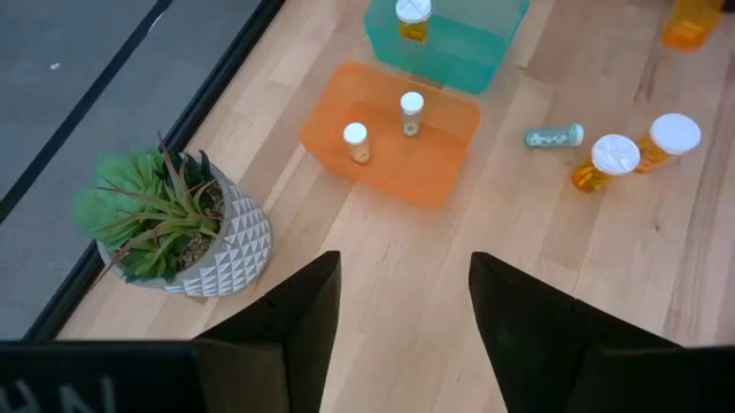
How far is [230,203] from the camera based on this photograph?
0.348 metres

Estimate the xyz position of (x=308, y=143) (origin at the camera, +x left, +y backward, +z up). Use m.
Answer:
(0.072, -0.433, 0.077)

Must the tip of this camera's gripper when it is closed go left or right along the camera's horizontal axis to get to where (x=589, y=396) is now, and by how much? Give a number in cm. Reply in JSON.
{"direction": "right", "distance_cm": 2.2}

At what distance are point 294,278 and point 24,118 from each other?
7.207 ft

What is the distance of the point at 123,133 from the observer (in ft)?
5.113

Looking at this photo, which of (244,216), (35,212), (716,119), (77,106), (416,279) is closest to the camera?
(244,216)

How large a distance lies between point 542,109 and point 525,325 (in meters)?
0.486

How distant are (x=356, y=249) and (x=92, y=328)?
33.1cm

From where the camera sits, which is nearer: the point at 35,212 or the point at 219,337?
the point at 219,337

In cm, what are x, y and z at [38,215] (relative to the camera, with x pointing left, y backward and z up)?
(132.6, -146.7, -2.1)

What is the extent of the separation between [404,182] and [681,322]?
338 mm

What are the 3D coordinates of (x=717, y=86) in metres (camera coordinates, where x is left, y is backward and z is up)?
(-0.452, -0.480, 0.161)

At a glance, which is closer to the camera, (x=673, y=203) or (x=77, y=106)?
(x=673, y=203)

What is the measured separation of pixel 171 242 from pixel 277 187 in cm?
18.0

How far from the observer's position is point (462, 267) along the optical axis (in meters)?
0.431

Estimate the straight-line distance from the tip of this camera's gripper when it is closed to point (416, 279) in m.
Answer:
0.330

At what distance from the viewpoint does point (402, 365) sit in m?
0.402

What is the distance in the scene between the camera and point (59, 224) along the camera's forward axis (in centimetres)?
144.7

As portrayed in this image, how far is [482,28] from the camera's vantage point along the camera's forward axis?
1.772 feet

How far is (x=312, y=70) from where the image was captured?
1.770ft

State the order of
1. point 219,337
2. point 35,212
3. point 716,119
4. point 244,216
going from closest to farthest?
point 219,337
point 244,216
point 716,119
point 35,212

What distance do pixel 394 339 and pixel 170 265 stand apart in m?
0.239

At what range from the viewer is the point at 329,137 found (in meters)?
0.474

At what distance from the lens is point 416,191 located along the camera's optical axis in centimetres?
42.4

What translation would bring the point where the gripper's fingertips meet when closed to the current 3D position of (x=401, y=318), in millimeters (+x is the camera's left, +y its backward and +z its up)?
(-24, -308, -103)

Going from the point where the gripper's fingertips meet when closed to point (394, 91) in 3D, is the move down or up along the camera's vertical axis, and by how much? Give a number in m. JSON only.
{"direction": "up", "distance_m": 0.168}

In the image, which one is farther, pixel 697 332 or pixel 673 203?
pixel 673 203
